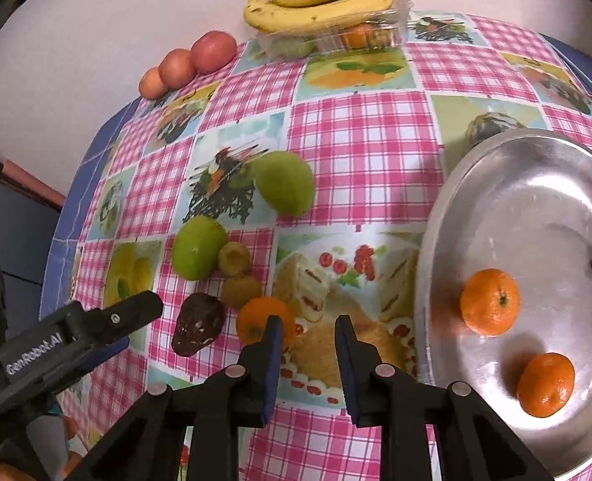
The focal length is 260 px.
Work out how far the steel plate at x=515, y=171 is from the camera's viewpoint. About 0.122 m from the camera.
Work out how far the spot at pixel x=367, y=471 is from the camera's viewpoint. About 0.105 m from the camera.
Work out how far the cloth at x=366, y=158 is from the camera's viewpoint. About 0.181 m from the camera.
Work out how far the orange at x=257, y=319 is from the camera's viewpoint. About 0.144 m from the camera.
